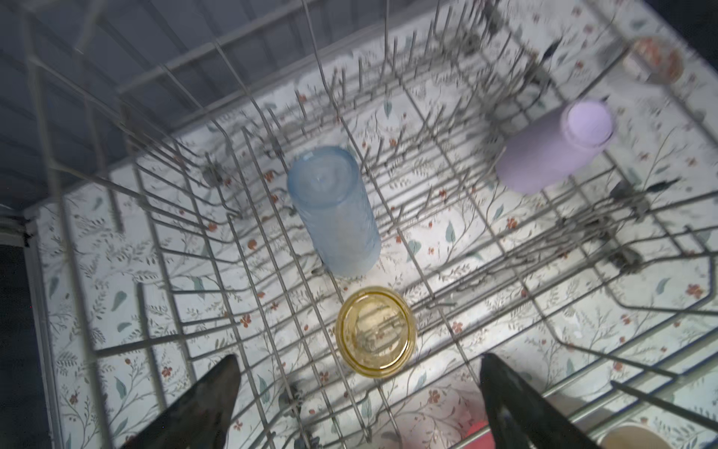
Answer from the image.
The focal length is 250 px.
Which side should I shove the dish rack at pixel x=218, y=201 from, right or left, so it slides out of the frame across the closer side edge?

Right

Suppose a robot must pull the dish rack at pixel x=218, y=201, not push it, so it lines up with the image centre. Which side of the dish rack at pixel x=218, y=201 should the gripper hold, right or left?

Right

